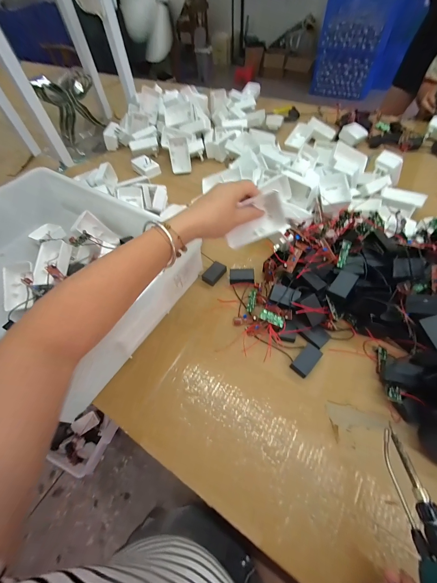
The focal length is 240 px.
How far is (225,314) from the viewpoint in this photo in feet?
1.419

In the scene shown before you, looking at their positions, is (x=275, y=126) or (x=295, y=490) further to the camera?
(x=275, y=126)

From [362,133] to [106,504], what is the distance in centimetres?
157.6

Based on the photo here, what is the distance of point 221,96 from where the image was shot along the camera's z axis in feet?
2.861

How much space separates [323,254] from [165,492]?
1.039 metres

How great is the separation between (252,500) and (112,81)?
1.440m

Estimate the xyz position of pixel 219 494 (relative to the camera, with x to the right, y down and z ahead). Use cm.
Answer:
(0.2, 25.6, 29.8)

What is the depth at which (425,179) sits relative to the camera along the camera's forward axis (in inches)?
25.80

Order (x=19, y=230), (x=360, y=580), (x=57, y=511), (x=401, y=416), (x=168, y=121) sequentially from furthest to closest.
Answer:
1. (x=57, y=511)
2. (x=168, y=121)
3. (x=19, y=230)
4. (x=401, y=416)
5. (x=360, y=580)

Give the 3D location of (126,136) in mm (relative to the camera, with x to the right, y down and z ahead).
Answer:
(-316, -530, 808)

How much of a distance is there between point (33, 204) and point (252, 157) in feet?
1.823

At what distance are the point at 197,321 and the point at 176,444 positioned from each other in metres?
0.186

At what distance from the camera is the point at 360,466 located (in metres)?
0.303

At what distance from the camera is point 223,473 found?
0.309 m

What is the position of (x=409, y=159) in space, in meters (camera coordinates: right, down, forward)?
(0.579, -0.399, 0.716)

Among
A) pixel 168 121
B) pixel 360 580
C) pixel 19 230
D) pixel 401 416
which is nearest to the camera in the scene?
pixel 360 580

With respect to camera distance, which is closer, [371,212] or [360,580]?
[360,580]

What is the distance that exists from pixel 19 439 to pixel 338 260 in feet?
1.490

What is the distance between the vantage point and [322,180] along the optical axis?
0.552m

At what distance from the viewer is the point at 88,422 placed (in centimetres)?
93.8

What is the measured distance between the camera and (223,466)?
0.314 meters

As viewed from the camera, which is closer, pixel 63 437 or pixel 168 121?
pixel 168 121

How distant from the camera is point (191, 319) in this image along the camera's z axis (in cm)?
42.3
